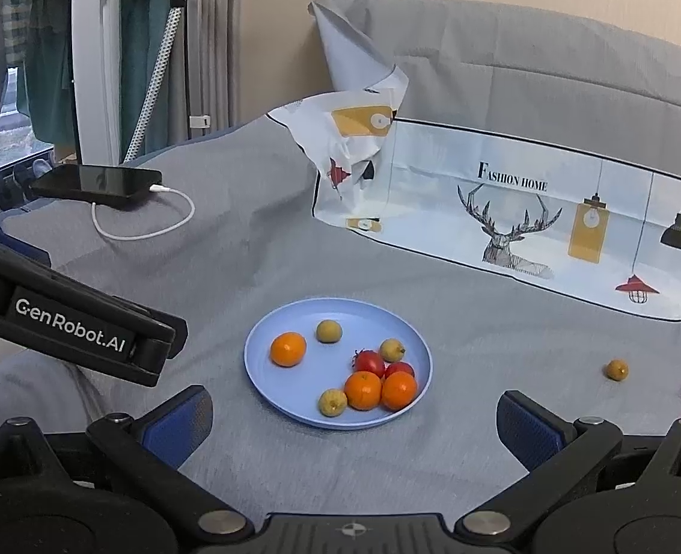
**Question:** Need the closer of point [77, 229] and point [320, 334] to the camera. Tell me briefly.
**Answer:** Going with point [77, 229].

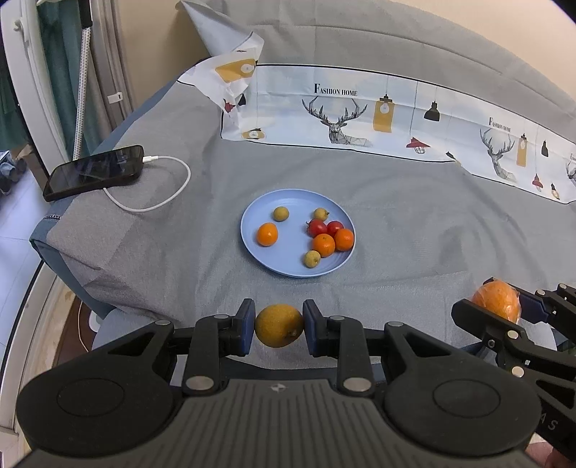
**Question:** Need the closer of point [157, 360] and point [269, 45] to the camera. Tell me briefly.
**Answer:** Going with point [157, 360].

